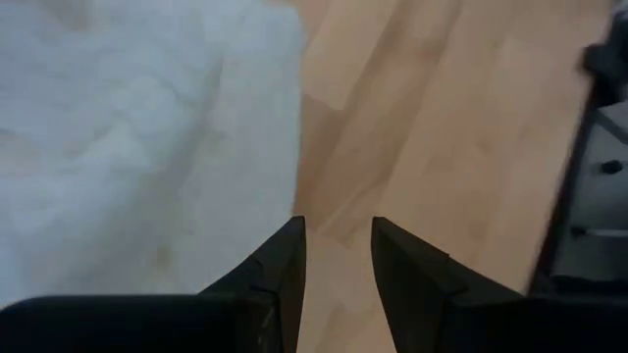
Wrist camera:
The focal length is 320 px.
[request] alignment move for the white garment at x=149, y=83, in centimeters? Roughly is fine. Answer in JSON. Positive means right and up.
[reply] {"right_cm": -11, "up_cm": 5}
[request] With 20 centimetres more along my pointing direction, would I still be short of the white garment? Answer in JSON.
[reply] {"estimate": false}
